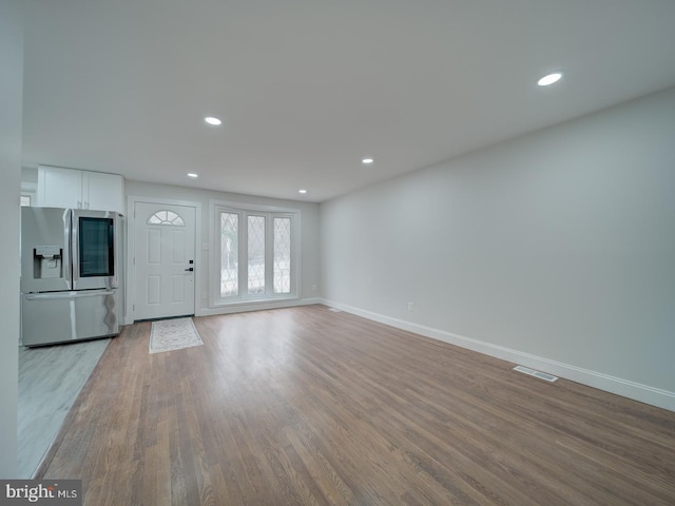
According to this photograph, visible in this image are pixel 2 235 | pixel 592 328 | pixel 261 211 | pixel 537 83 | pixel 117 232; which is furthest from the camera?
pixel 261 211

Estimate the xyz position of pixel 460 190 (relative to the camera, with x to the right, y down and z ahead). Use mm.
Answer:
(1667, -851, 3562)

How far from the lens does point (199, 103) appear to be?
2.31 meters

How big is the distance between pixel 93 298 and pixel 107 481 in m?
3.37

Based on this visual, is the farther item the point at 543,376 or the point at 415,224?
the point at 415,224

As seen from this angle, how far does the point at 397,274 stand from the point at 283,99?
3.17m

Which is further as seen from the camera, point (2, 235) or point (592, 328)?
point (592, 328)

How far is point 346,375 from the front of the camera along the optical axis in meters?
2.71

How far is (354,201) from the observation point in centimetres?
545

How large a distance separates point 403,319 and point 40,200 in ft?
18.8

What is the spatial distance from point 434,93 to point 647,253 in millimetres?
2260

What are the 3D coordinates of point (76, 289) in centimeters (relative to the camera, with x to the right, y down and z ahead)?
(-374, 52, 376)

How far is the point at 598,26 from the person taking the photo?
1.56 metres

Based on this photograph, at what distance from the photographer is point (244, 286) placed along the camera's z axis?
5.76 meters

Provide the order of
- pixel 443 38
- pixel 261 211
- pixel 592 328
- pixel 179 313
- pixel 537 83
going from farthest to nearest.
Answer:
pixel 261 211
pixel 179 313
pixel 592 328
pixel 537 83
pixel 443 38

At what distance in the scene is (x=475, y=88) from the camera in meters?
2.11

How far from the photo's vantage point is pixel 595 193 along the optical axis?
2477 mm

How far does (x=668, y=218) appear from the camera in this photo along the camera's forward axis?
213cm

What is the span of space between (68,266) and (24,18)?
337cm

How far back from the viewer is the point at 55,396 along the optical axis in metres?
2.31

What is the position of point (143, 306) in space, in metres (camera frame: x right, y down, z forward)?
(-3.50, 0.96, 4.74)

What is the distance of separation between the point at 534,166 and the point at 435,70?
177 cm

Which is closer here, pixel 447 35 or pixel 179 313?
pixel 447 35
